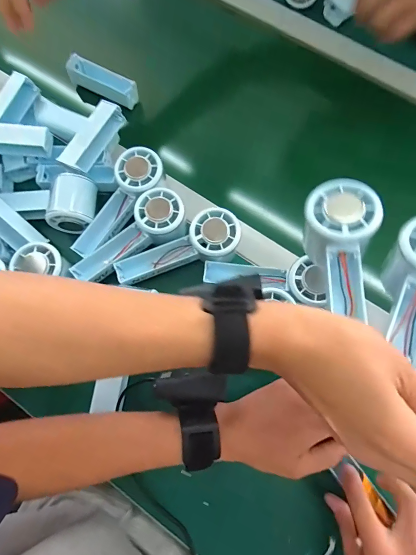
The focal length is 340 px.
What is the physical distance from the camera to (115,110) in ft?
1.41

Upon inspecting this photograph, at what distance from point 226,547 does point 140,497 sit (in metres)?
0.10

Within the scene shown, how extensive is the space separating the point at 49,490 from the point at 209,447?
0.462 ft

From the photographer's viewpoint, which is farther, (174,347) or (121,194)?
(121,194)

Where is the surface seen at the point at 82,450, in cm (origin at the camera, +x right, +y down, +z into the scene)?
(-11.0, 15.2, 29.6)

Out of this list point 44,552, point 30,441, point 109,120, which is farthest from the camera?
point 109,120

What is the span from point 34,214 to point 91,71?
0.23 meters

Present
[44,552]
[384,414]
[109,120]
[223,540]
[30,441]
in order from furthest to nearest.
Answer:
[109,120] → [223,540] → [30,441] → [44,552] → [384,414]

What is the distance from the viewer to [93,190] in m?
0.43

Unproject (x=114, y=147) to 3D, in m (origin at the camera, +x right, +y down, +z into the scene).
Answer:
(-0.129, -0.179, 0.466)

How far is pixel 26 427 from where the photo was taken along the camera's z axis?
306 millimetres

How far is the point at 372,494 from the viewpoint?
32.0 cm

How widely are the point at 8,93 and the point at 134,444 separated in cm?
45.5

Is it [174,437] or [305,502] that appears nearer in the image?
[174,437]

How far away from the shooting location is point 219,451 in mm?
308

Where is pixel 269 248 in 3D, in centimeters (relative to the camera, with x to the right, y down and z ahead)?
(7.9, -3.7, 43.2)

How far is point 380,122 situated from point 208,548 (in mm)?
772

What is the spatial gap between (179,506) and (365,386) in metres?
0.28

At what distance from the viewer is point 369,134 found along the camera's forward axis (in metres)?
0.71

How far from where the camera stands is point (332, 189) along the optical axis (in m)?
0.28

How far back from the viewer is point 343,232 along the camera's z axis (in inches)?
10.37

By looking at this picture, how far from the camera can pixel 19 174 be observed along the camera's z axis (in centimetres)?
46.8

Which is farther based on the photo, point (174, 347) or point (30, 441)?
point (30, 441)
